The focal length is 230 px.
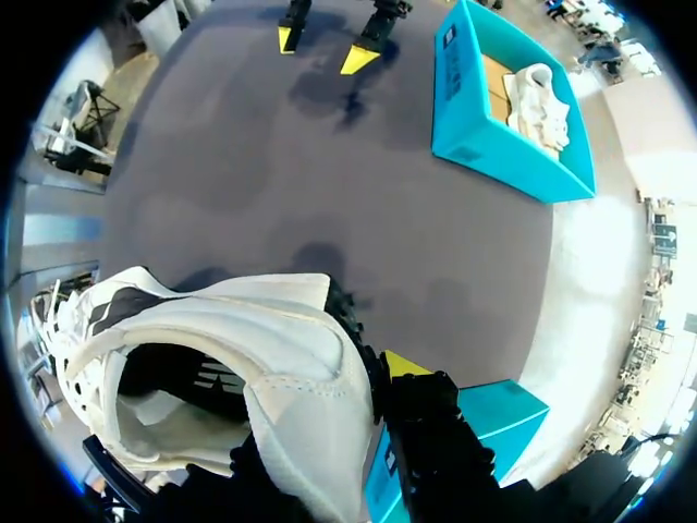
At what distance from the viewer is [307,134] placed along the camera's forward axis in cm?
28.8

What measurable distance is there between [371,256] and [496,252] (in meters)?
0.227

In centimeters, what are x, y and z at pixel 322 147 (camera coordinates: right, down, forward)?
(-5.9, -17.3, 29.4)

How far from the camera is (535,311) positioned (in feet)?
1.305

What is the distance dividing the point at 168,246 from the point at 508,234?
0.586 meters

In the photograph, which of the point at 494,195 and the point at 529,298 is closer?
the point at 494,195

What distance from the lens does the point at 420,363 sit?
0.355 meters

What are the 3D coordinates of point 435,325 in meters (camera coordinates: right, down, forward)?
(0.115, 0.093, 0.352)

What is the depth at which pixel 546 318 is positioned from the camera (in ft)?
1.343

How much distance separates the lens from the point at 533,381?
43.1 cm

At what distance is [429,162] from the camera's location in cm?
32.3

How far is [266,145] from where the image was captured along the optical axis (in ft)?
0.917

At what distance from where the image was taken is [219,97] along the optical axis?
25.0 cm

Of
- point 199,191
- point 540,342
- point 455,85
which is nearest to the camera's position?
point 455,85

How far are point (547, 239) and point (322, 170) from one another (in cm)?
47.7

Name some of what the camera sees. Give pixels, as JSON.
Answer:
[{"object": "shoe", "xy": [219, 372]}]

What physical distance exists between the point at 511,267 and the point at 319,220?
0.351 meters

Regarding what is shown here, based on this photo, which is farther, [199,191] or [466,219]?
[466,219]
